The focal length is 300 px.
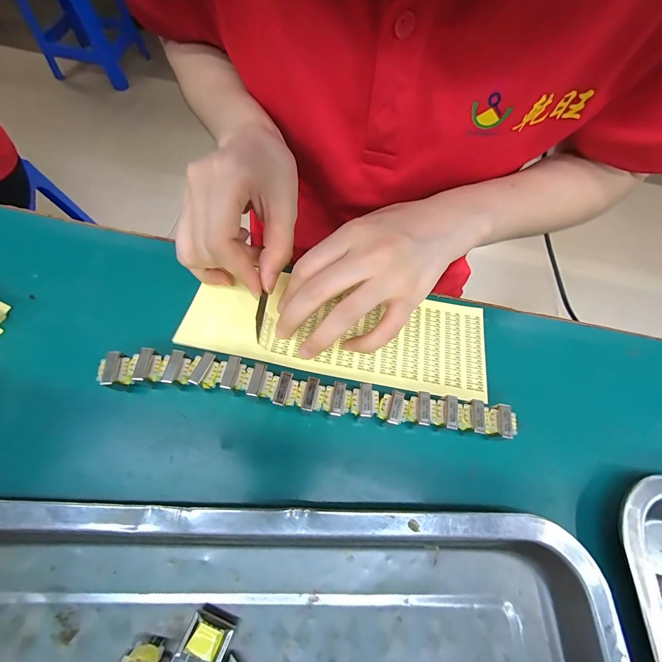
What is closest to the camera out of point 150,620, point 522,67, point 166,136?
point 150,620

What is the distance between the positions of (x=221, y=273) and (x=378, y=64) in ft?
0.543

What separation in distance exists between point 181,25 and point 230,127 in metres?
0.107

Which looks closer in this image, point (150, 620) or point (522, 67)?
point (150, 620)

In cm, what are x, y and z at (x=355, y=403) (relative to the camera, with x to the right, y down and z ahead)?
(1.5, 4.4, 18.6)

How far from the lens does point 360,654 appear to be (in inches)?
5.97

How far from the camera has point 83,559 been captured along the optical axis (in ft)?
0.507

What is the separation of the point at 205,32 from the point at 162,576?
1.244 ft

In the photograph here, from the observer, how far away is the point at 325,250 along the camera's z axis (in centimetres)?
19.0

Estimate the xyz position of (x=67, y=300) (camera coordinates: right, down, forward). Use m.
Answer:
(-0.187, -0.021, 0.217)

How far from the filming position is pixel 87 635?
0.144m

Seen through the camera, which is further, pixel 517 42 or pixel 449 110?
pixel 449 110

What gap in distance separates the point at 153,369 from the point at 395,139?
22.6 cm

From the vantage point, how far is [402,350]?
0.221 meters

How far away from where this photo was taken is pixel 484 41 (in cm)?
16.9

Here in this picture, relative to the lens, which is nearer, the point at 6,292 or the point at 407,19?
the point at 407,19

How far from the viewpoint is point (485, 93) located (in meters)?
0.186

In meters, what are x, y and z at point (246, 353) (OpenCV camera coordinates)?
(-0.057, 0.016, 0.207)

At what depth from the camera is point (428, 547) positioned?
169 mm

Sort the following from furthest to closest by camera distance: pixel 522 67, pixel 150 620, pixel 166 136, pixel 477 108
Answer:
pixel 166 136 > pixel 477 108 > pixel 522 67 > pixel 150 620

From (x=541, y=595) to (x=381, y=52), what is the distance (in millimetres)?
320

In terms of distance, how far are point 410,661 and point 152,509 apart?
150 mm

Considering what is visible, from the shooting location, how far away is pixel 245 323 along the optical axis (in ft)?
0.718
